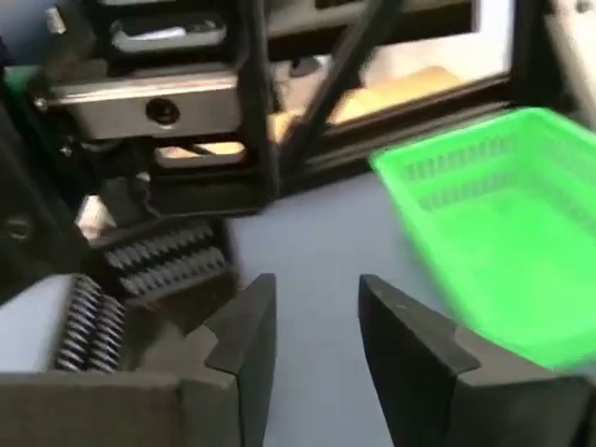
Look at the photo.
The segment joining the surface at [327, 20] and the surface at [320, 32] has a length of 0.7in.
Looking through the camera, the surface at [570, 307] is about 8.2in away.
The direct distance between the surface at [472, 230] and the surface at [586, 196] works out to 2.4in.
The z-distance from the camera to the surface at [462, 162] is 10.4in.
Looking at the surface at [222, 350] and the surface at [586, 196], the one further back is the surface at [586, 196].
